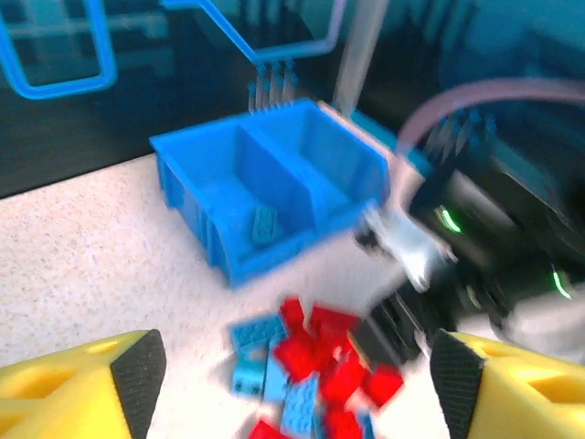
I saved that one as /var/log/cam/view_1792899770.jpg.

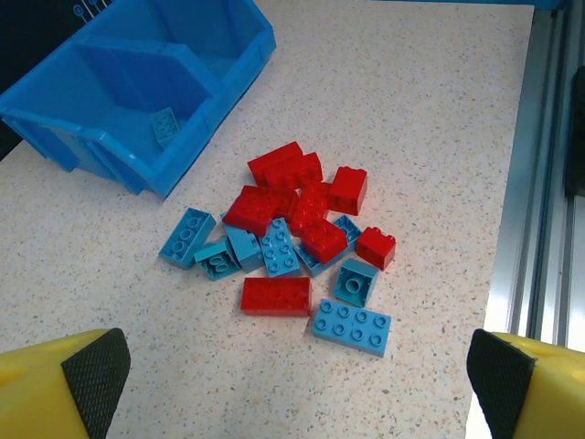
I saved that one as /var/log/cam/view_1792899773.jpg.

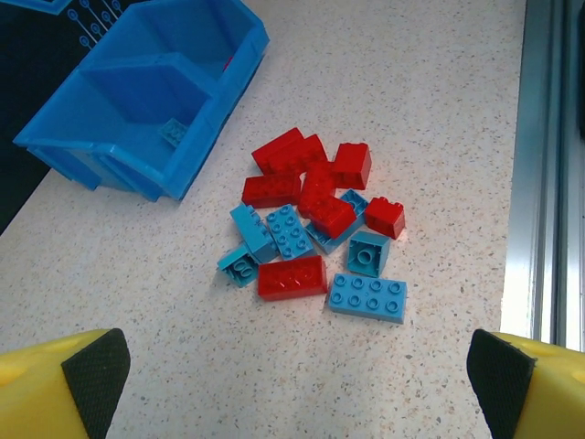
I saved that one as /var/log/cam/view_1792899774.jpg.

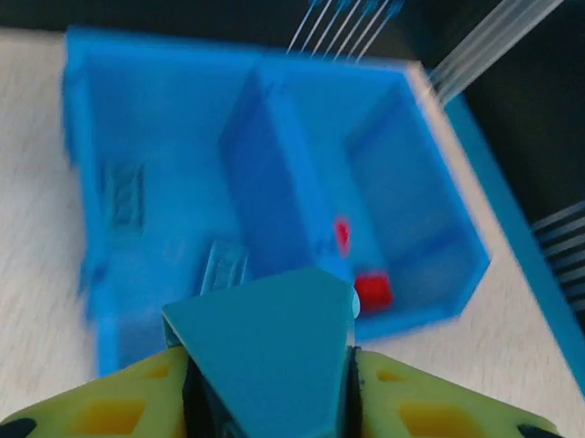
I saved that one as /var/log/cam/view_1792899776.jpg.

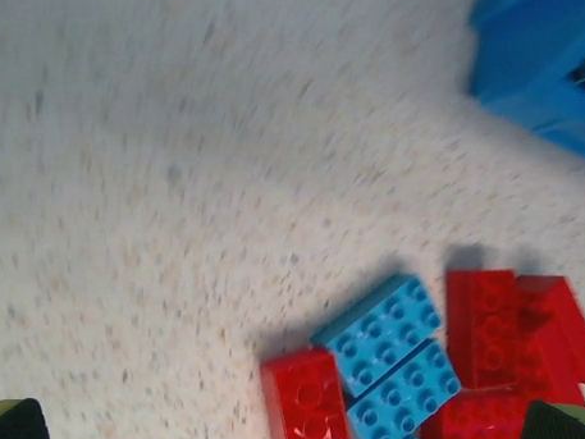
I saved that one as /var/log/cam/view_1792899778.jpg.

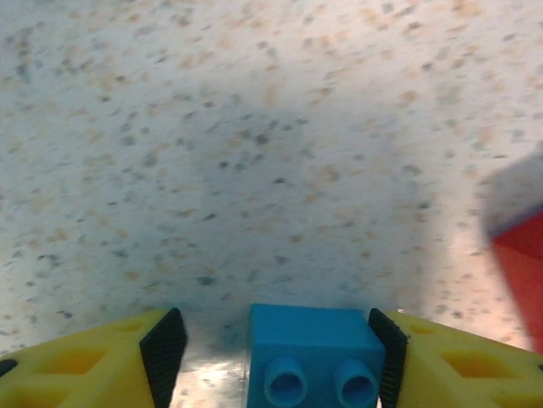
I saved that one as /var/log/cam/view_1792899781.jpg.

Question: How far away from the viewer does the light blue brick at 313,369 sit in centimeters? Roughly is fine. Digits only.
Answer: 8

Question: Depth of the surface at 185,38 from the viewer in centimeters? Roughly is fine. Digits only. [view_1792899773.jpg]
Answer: 60

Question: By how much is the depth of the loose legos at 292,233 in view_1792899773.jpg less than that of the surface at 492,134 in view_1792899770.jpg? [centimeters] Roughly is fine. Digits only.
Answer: 30

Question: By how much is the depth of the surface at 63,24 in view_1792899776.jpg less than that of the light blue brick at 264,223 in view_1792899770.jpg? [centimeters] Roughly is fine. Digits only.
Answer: 16

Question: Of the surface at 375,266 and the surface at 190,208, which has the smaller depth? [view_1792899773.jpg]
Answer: surface at 375,266

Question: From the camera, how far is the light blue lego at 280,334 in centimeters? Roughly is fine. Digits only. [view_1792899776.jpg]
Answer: 9

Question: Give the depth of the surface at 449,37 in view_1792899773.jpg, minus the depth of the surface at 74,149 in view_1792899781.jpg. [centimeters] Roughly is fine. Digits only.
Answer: 44

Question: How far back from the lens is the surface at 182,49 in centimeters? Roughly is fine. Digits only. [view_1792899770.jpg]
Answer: 59

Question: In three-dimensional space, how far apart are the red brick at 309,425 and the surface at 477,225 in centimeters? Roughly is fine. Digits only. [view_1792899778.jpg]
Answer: 16

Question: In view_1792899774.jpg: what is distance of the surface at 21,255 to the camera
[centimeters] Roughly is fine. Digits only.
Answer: 52

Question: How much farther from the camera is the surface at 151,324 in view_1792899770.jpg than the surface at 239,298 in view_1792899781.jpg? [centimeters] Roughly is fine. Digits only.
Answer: 35

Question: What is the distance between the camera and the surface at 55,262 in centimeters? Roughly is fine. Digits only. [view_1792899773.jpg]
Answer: 43

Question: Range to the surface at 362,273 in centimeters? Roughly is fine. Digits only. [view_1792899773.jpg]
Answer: 32

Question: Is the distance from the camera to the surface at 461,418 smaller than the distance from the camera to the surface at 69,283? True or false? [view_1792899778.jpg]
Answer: False

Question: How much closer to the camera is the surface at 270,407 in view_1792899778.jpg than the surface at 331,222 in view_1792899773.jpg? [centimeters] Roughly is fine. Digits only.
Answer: 13

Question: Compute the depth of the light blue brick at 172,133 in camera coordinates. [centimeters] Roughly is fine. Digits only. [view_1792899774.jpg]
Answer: 52

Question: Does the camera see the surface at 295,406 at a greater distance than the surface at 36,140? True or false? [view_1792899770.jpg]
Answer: False

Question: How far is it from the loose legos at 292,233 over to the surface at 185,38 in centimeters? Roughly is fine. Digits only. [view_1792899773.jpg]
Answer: 43

